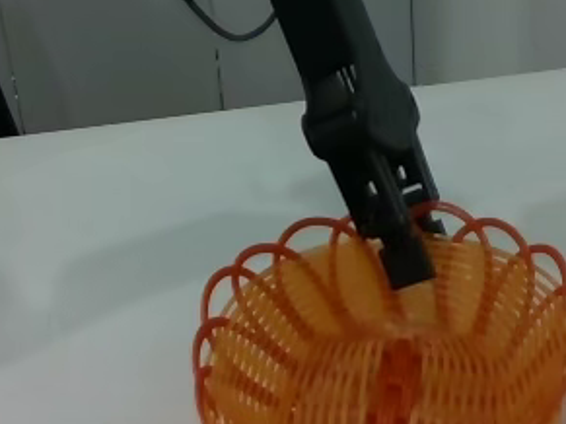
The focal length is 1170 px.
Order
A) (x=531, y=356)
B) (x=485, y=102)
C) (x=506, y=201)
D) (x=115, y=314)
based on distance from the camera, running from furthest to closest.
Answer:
1. (x=485, y=102)
2. (x=506, y=201)
3. (x=115, y=314)
4. (x=531, y=356)

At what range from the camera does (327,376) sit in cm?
44.5

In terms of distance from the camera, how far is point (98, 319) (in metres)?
0.54

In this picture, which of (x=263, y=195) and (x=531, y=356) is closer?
(x=531, y=356)

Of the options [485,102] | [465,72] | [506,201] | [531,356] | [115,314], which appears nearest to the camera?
[531,356]

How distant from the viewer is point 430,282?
471 millimetres

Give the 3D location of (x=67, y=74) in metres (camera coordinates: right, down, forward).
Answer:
(-0.335, -0.213, 1.833)

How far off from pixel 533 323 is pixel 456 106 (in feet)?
1.14

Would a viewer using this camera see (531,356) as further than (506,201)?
No

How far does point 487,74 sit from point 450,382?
3.757 ft

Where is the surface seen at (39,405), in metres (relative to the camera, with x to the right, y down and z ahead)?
(-0.098, 0.078, 0.480)

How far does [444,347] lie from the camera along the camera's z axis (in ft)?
1.50

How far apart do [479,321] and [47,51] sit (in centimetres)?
145.0

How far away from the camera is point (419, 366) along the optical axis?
44.9cm

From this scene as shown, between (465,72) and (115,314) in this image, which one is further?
(465,72)

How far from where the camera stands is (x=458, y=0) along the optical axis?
1.62 m

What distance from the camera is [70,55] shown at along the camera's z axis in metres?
1.82

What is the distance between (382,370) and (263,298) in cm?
5.4

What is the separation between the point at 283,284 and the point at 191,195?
0.21 metres

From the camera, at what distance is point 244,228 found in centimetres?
62.1

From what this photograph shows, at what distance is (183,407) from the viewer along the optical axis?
1.554 ft

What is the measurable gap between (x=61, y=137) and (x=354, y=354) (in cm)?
36.3

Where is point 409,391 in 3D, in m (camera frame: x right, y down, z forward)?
(0.047, 0.067, 0.438)
